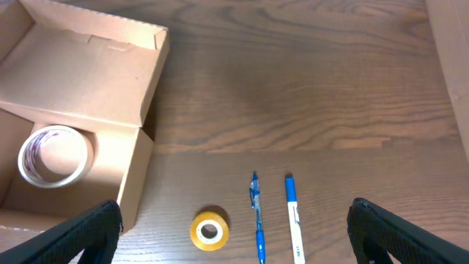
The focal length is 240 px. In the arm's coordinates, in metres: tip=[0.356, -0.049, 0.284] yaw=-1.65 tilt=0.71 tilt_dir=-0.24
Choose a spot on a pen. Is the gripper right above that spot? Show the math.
Pen: pixel (254, 190)
Spot straight below the gripper: (208, 201)
Offset right in the image ≈ 0.074 m
Offset up in the image ≈ 0.018 m
Image right, in the arm's axes = (cos(yaw), sin(yaw)) = (cos(-1.65), sin(-1.65)) = (-0.079, -0.997)
Image up, in the arm's axes = (-sin(yaw), cos(yaw)) = (0.997, -0.079)
Move = offset right * image right + offset up * image up = 0.074 * (-0.079, -0.997) + 0.018 * (0.997, -0.079) = (0.012, -0.075) m
New position = tip + move = (0.356, -0.049) + (0.012, -0.075) = (0.368, -0.124) m
Distance to move = sqrt(0.012^2 + (-0.075)^2) = 0.076 m
Lined up (within 0.02 m)? 0.076 >= 0.02, so no
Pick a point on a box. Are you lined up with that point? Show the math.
Box: pixel (83, 56)
Spot straight below the gripper: (208, 201)
Offset right in the image ≈ -0.180 m
Offset up in the image ≈ 0.192 m
Image right, in the arm's axes = (cos(yaw), sin(yaw)) = (cos(-1.65), sin(-1.65)) = (-0.079, -0.997)
Image up, in the arm's axes = (-sin(yaw), cos(yaw)) = (0.997, -0.079)
Move = offset right * image right + offset up * image up = -0.180 * (-0.079, -0.997) + 0.192 * (0.997, -0.079) = (0.206, 0.164) m
New position = tip + move = (0.356, -0.049) + (0.206, 0.164) = (0.562, 0.115) m
Distance to move = sqrt(0.206^2 + 0.164^2) = 0.263 m
Lined up (within 0.02 m)? 0.263 >= 0.02, so no
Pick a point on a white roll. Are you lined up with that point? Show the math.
White roll: pixel (38, 138)
Spot straight below the gripper: (208, 201)
Offset right in the image ≈ -0.252 m
Offset up in the image ≈ 0.086 m
Image right, in the arm's axes = (cos(yaw), sin(yaw)) = (cos(-1.65), sin(-1.65)) = (-0.079, -0.997)
Image up, in the arm's axes = (-sin(yaw), cos(yaw)) = (0.997, -0.079)
Move = offset right * image right + offset up * image up = -0.252 * (-0.079, -0.997) + 0.086 * (0.997, -0.079) = (0.106, 0.244) m
New position = tip + move = (0.356, -0.049) + (0.106, 0.244) = (0.462, 0.195) m
Distance to move = sqrt(0.106^2 + 0.244^2) = 0.266 m
Lined up (within 0.02 m)? 0.266 >= 0.02, so no
